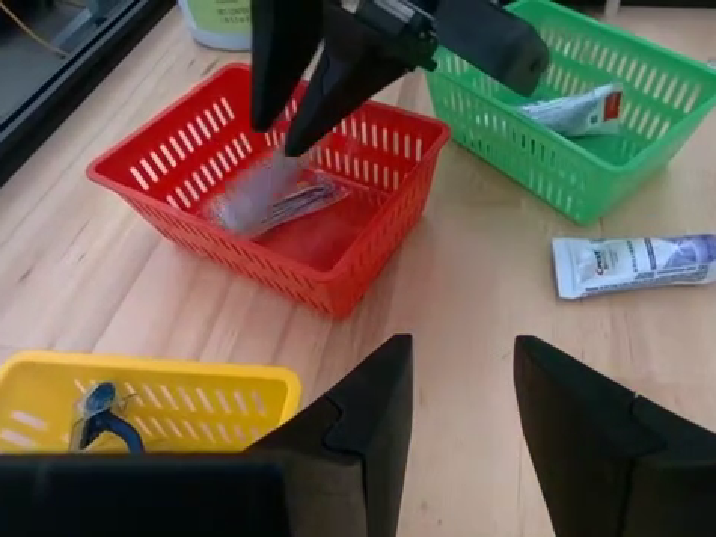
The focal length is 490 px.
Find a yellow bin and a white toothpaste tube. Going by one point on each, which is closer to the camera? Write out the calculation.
Yellow bin: pixel (201, 406), depth ≈ 18.5 cm
White toothpaste tube: pixel (603, 266), depth ≈ 25.1 cm
Depths: 18.5 < 25.1
Closer to the camera: yellow bin
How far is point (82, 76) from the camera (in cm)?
38.0
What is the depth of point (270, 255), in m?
0.21
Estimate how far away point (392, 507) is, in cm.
8.2
